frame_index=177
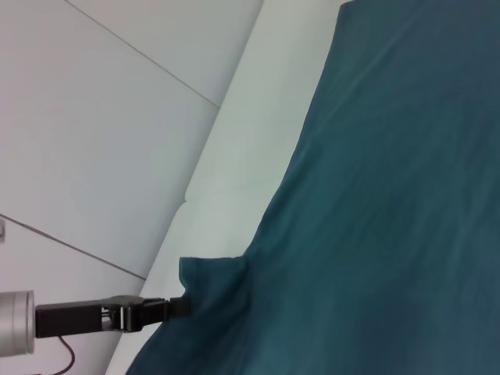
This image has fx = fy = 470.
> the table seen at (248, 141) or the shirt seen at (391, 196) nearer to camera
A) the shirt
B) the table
A) the shirt
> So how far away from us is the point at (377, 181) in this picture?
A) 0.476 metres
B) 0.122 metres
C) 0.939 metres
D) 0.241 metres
A) 0.476 metres
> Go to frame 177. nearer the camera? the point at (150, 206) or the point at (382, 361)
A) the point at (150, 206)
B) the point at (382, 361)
B) the point at (382, 361)
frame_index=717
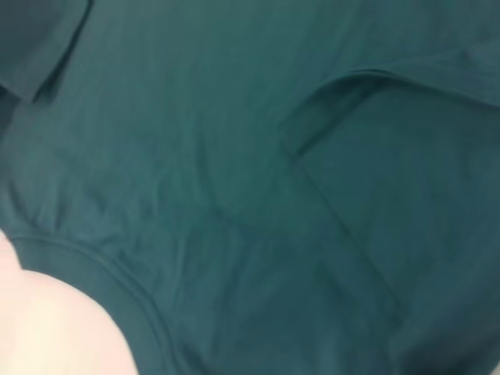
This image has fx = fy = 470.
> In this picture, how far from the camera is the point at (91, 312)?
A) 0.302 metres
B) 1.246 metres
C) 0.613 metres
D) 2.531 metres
A) 0.302 metres
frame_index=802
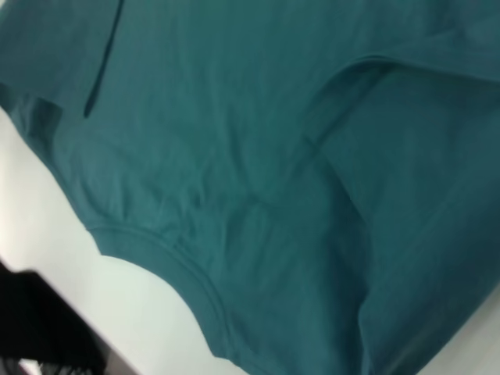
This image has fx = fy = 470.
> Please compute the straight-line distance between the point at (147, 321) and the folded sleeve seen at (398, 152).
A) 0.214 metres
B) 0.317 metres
A) 0.214 metres
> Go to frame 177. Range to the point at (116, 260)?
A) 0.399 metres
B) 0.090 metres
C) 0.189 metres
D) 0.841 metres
D) 0.841 metres
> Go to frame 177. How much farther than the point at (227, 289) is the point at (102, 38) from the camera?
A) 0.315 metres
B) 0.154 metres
A) 0.315 metres
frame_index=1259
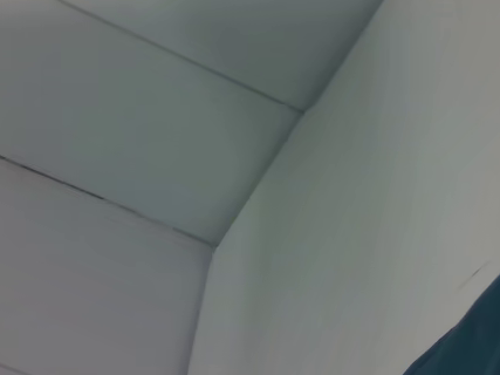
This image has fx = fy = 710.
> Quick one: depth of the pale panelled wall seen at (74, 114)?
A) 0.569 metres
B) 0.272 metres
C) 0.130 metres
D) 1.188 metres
D) 1.188 metres
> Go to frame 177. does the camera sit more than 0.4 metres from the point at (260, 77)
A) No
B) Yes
B) Yes
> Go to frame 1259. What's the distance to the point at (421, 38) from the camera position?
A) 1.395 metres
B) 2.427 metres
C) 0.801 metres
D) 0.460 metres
C) 0.801 metres
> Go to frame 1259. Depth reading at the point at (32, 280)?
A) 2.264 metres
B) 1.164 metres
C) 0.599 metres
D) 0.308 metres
B) 1.164 metres
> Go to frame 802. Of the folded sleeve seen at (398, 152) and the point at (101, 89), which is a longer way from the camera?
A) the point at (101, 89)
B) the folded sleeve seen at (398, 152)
A) the point at (101, 89)
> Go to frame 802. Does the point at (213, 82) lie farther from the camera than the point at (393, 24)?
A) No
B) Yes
B) Yes
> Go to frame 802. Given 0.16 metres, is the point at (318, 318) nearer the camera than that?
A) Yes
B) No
B) No
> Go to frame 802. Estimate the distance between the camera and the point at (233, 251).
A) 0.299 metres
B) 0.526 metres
A) 0.299 metres
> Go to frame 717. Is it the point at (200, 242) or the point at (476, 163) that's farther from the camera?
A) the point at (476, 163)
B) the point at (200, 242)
B) the point at (200, 242)
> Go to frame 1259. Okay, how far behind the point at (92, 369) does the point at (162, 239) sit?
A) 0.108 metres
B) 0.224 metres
B) 0.224 metres
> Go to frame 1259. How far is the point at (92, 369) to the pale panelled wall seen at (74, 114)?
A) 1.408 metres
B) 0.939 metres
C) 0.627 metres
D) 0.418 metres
D) 0.418 metres
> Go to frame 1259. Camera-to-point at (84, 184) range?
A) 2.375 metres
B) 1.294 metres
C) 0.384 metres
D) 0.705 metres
B) 1.294 metres
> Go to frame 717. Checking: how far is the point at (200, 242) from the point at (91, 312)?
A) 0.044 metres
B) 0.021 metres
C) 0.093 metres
C) 0.093 metres
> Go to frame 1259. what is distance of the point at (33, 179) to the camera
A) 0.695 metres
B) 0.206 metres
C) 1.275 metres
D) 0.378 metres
C) 1.275 metres
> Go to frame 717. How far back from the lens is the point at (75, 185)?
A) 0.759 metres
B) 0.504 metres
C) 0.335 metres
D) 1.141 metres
C) 0.335 metres
